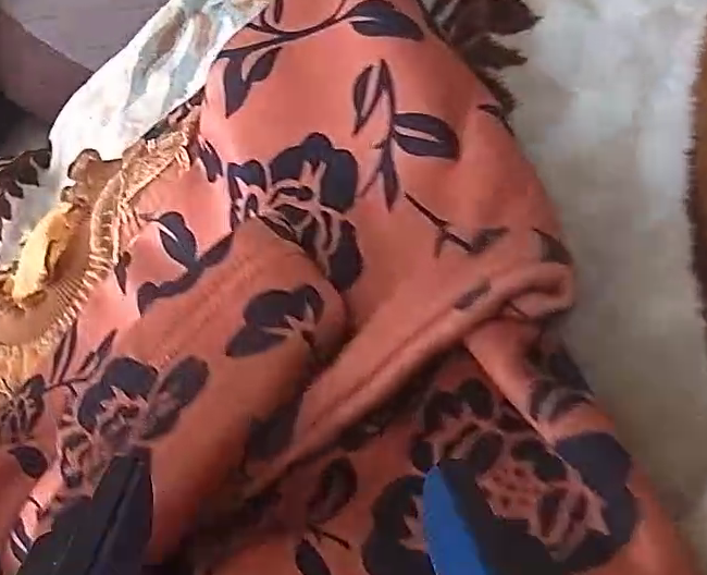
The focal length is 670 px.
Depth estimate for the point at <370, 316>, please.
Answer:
179 mm
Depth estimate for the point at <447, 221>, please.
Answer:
173 mm
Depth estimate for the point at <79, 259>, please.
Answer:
321 mm
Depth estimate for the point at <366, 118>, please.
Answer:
196 mm
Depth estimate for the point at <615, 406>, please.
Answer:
150 mm
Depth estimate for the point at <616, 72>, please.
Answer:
182 mm
